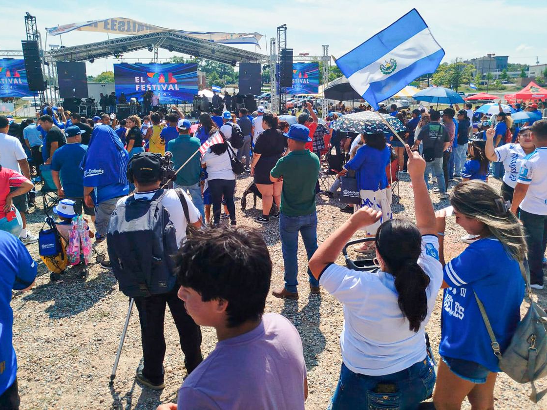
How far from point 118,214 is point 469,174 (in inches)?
227

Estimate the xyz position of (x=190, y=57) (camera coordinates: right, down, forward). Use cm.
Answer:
(-541, -961, 2686)

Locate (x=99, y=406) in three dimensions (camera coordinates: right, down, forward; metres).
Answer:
(-1.35, 1.57, 3.20)

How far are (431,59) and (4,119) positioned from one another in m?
6.13

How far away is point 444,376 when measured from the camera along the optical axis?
221 centimetres

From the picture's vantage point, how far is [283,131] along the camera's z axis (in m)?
8.08

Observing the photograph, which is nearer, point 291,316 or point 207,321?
point 207,321

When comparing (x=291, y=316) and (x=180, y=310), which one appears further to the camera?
(x=291, y=316)

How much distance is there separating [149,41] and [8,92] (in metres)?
8.07

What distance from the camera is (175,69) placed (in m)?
24.6

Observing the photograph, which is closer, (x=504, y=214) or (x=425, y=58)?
(x=504, y=214)

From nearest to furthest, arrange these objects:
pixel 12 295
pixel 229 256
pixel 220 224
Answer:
1. pixel 229 256
2. pixel 220 224
3. pixel 12 295

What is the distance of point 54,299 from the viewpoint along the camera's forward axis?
489 centimetres

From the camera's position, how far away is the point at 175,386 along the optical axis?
3.39 meters

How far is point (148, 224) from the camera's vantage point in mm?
2681

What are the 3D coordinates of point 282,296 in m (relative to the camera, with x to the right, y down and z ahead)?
(0.10, 1.06, 4.77)

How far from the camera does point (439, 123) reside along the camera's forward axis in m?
8.77

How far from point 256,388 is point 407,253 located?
95 cm

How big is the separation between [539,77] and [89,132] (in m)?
85.2

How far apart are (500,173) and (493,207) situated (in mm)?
9629

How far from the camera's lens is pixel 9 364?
6.78 ft

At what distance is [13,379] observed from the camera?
2107 mm

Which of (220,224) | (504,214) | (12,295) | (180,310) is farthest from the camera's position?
(12,295)
